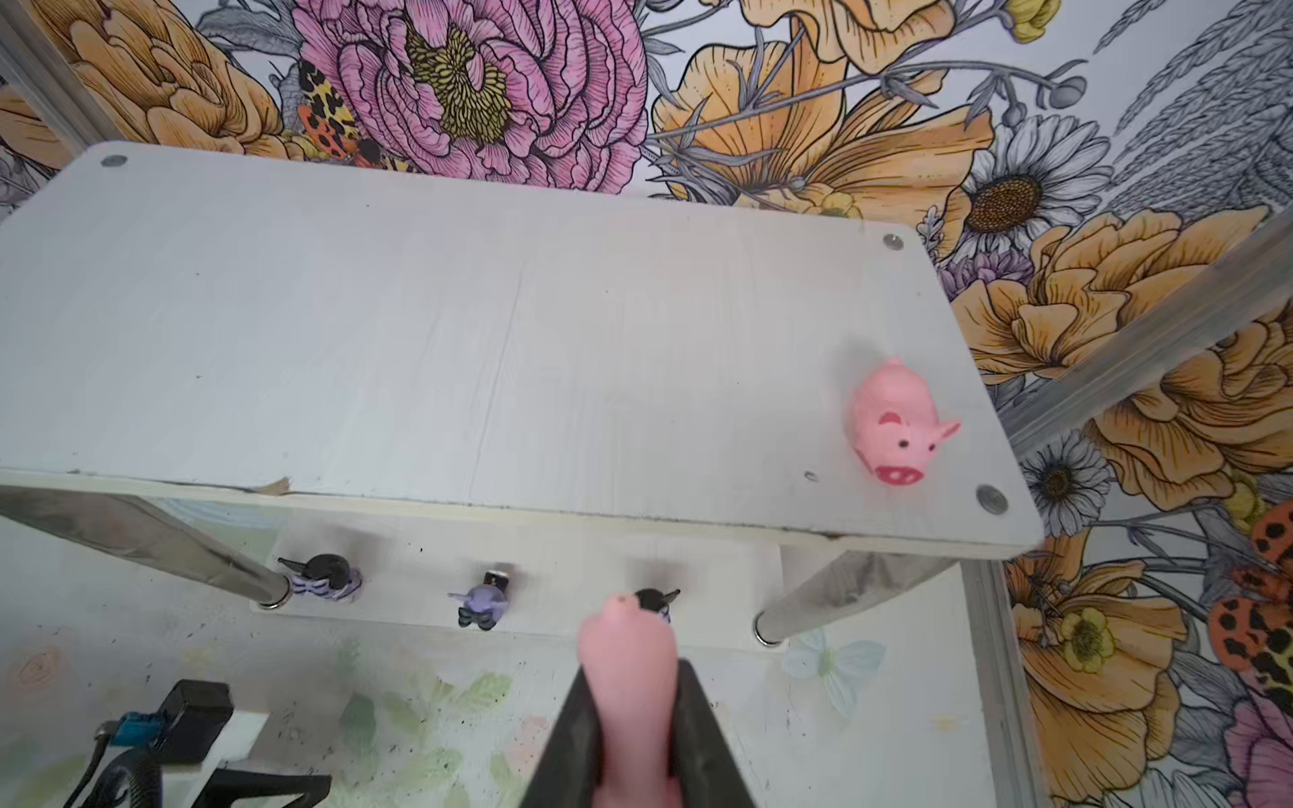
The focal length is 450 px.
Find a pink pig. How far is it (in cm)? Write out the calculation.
Pixel: (900, 433)
Edge pixels: (864, 463), (928, 389)
Apparent span = sqrt((928 - 864)^2 + (463 - 389)^2) = 98 px
Actual span: about 3.8 cm
Depth = focal length * actual span / apparent span = 450 * 3.8 / 98 = 17.4 cm
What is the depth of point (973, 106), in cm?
35.7
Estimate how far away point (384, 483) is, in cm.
17.5
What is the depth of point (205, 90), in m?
0.49
